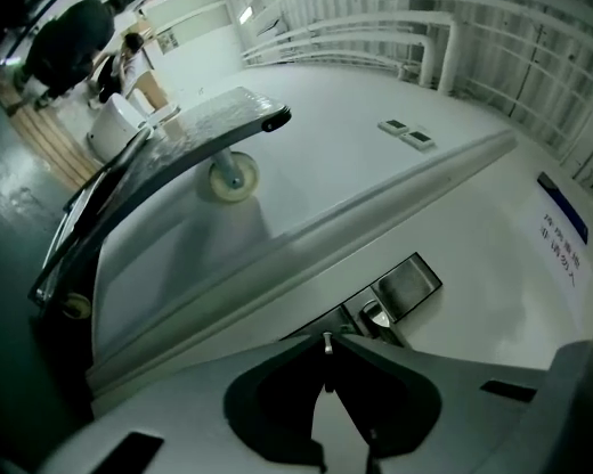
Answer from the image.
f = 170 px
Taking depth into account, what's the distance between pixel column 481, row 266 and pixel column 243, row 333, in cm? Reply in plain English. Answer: The distance separating pixel column 481, row 266 and pixel column 243, row 333 is roughly 42.6 cm.
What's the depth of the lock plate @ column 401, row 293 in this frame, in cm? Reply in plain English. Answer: The lock plate @ column 401, row 293 is at a depth of 21.2 cm.
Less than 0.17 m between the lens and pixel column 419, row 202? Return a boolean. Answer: false
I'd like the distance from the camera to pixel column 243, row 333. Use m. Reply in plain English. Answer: Pixel column 243, row 333 appears at a camera distance of 0.254 m.
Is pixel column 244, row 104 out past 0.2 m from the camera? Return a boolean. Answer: true
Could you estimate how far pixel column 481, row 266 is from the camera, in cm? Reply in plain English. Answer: The z-distance from the camera to pixel column 481, row 266 is 19.6 cm.
